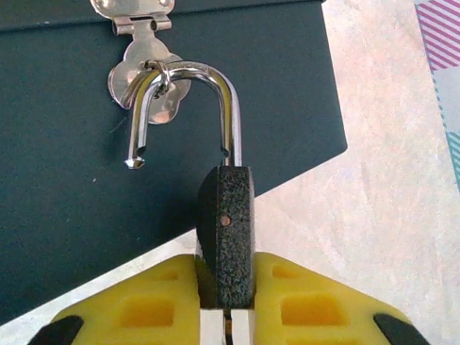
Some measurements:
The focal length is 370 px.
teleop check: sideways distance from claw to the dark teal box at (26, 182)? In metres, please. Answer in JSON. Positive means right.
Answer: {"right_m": -0.043}
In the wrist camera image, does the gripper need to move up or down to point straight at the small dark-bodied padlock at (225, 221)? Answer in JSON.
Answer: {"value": "up"}
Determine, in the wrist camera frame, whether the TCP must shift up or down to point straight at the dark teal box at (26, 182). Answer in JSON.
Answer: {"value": "up"}
